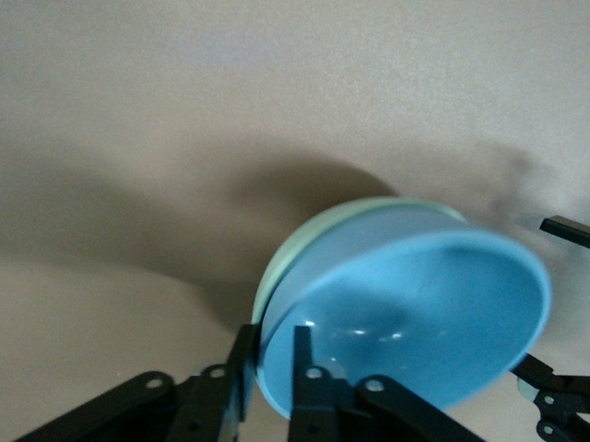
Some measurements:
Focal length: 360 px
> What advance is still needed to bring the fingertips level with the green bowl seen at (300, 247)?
approx. 0.5 centimeters
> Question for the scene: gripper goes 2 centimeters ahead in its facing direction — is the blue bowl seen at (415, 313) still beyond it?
yes
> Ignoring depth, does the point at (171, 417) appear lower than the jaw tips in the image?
yes
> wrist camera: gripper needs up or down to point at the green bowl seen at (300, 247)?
up
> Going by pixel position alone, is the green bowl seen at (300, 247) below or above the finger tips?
above
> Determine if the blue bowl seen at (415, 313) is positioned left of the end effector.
no
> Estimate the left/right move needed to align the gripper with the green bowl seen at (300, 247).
1.1 centimeters to the right
